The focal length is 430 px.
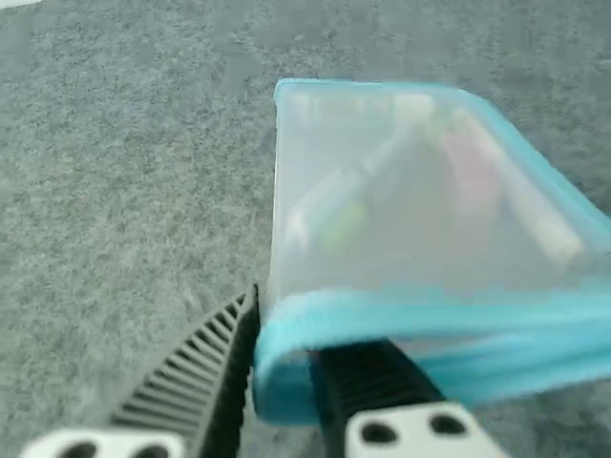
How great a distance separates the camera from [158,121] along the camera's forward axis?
240 mm

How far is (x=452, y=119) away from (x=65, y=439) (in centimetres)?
20.3

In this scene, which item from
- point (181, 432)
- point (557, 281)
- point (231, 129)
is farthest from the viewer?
point (231, 129)

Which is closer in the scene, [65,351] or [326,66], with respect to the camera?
[65,351]

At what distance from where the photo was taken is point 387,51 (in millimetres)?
249

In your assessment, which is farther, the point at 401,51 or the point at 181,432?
the point at 401,51

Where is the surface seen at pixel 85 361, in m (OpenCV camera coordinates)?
(-0.094, 0.055, 0.185)

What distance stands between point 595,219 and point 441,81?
107 millimetres

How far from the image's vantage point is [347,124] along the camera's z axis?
21.1cm

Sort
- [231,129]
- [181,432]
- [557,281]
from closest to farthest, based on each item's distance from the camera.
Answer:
1. [181,432]
2. [557,281]
3. [231,129]

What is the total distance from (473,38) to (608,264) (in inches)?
5.82

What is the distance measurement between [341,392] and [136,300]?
140 mm

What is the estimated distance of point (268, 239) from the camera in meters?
0.204

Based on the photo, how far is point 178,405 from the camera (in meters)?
0.080

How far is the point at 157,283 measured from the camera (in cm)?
19.9

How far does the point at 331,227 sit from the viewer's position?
0.179 meters

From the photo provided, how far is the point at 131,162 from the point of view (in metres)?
0.229

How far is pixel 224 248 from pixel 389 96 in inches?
4.74

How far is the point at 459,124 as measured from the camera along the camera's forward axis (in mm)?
211

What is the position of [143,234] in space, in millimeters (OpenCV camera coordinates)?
(-78, 1, 210)

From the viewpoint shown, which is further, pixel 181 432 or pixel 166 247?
pixel 166 247

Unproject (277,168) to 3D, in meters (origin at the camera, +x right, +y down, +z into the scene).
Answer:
(-0.013, -0.032, 0.214)

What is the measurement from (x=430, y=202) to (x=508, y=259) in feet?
0.124
